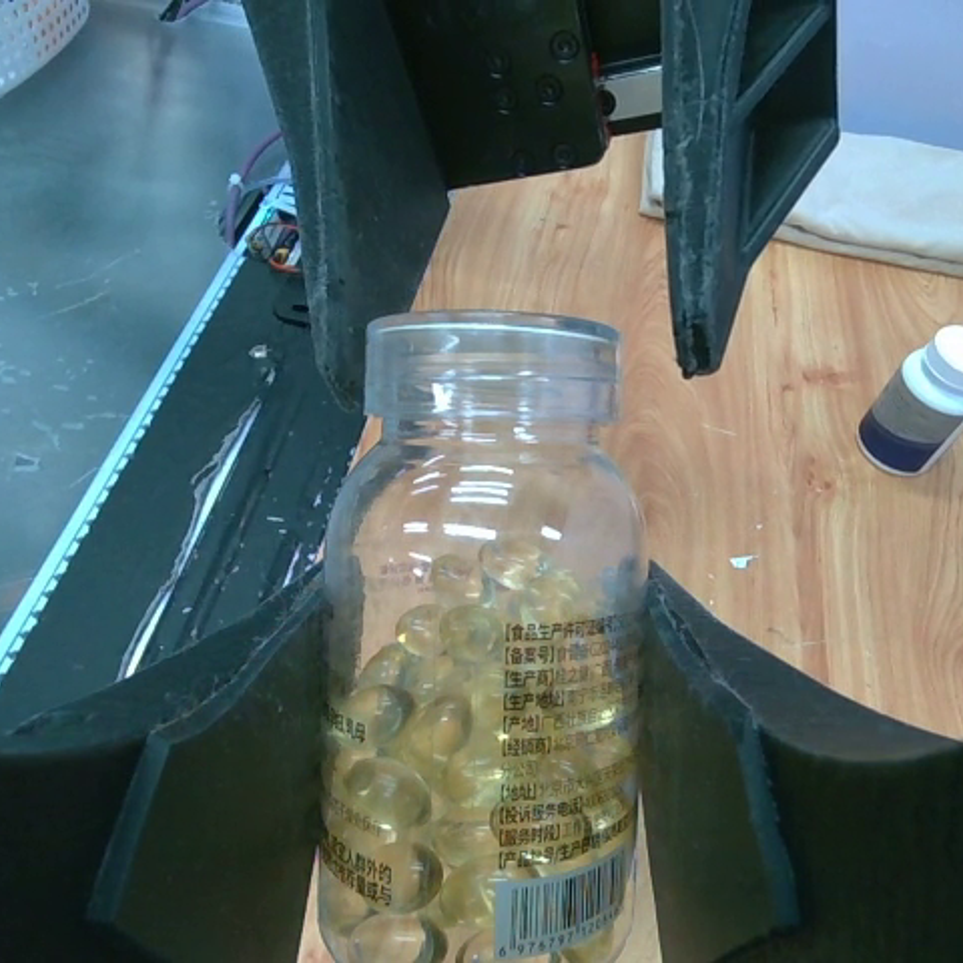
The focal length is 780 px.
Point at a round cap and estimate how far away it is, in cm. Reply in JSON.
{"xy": [436, 362], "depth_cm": 10.3}
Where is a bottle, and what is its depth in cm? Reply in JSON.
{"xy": [484, 570], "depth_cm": 10.3}
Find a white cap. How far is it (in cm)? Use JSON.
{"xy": [961, 356], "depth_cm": 42.0}
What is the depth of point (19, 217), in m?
0.525
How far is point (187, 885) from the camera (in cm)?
7.3
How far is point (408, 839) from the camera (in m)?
0.104
